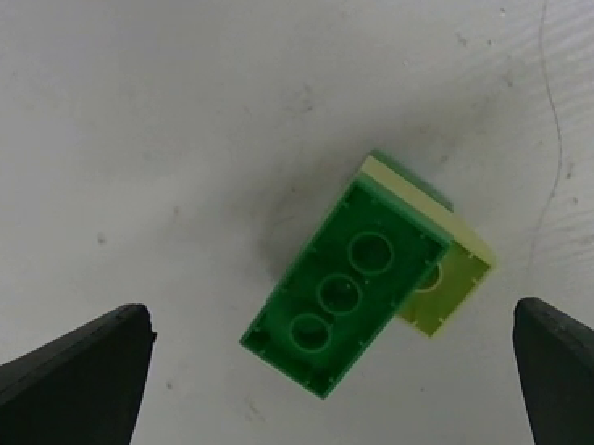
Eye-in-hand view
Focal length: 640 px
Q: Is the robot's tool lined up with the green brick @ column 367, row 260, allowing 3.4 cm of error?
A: Yes
